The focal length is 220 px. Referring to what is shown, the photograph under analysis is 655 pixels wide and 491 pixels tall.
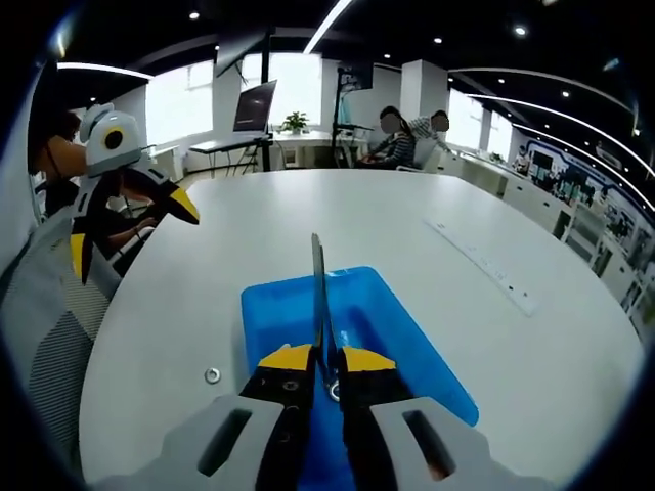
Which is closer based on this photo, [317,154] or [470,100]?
[317,154]

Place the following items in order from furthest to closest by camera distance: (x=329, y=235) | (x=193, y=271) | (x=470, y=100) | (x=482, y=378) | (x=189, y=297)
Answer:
(x=470, y=100) > (x=329, y=235) > (x=193, y=271) > (x=189, y=297) > (x=482, y=378)

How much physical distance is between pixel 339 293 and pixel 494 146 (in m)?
6.986

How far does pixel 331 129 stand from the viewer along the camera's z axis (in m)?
3.933

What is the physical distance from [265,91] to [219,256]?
29.92 inches

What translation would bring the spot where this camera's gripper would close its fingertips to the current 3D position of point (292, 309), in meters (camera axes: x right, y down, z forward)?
(-0.037, -0.007, 0.065)

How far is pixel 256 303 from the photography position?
16.9cm

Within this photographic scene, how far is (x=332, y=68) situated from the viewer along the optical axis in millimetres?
3219

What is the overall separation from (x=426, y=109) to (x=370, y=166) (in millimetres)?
2628

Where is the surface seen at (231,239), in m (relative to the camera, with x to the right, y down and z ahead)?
(-0.158, -0.016, 0.328)

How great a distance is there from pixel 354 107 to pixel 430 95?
159.9cm

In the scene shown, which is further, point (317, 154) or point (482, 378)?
point (317, 154)

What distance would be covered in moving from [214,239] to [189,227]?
9.0 centimetres

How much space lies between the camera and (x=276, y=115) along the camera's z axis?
3.533m

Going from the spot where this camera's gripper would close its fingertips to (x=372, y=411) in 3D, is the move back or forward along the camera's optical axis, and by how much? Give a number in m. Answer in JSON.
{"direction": "back", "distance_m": 0.073}

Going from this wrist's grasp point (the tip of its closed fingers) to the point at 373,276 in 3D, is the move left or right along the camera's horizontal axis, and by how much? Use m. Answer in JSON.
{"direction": "right", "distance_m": 0.037}

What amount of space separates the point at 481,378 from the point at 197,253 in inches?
15.83

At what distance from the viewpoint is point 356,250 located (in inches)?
12.68

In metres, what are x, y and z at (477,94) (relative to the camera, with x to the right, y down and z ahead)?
(3.778, -3.941, 3.395)

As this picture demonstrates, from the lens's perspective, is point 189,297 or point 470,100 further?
point 470,100

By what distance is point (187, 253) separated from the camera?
0.950 feet

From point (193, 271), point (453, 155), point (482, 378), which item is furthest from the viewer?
point (453, 155)

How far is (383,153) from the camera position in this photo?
1986 millimetres

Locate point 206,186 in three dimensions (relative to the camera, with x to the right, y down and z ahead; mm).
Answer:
(-386, -200, 585)

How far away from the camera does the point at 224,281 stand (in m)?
0.246

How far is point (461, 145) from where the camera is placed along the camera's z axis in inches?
165.84

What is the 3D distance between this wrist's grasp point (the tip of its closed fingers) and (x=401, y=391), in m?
0.067
